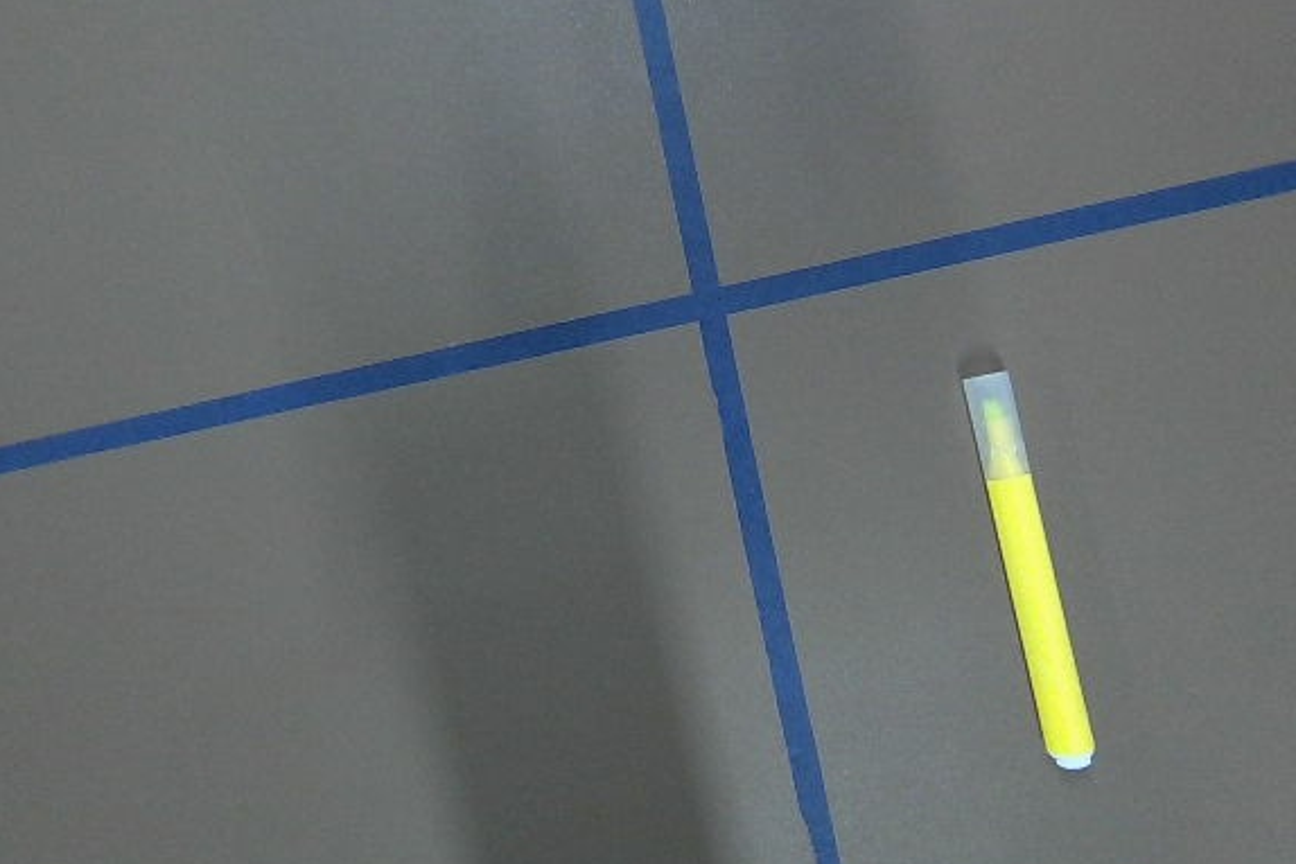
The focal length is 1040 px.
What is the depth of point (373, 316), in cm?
38.1
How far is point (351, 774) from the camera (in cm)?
37.8
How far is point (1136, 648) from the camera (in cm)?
35.4
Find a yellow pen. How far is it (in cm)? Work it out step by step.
Location: (990, 393)
Edge pixels: (984, 376), (1075, 767)
Span in the image = sqrt((1075 - 984)**2 + (767 - 376)**2) = 401 px
Actual span ~ 13.3 cm
Distance = focal length * actual span / span in the image = 1040 * 13.3 / 401 = 34.5 cm
